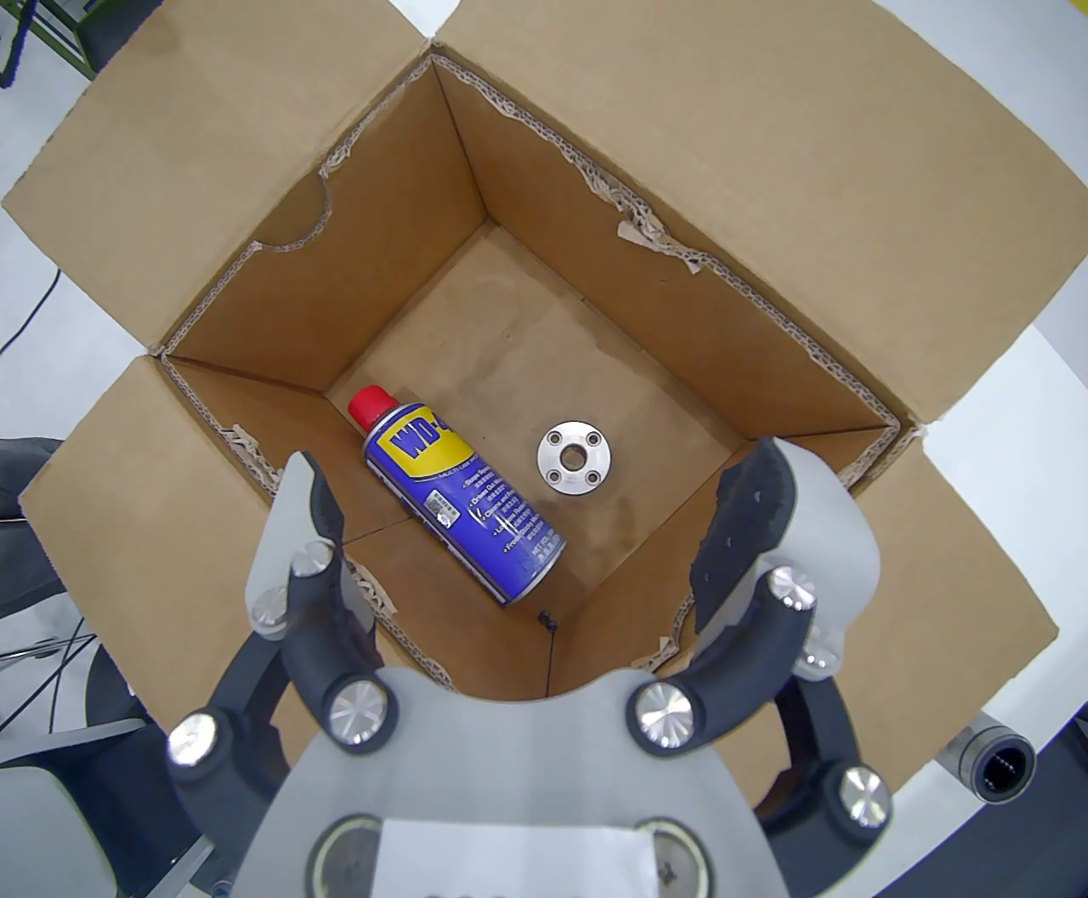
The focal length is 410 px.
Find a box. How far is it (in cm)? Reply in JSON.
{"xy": [697, 229], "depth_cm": 17.9}
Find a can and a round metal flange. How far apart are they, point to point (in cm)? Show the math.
Can: pixel (462, 500), depth ≈ 28.1 cm
Round metal flange: pixel (572, 453), depth ≈ 32.4 cm
Offset across the image ≈ 8.5 cm
Depth offset = 32.4 − 28.1 = 4.3 cm
Straight-line distance = √(offset across the image² + depth offset²) = √(8.5² + 4.3²) = 9.5 cm
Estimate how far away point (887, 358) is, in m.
0.17
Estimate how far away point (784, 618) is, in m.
0.07
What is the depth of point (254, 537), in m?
0.20
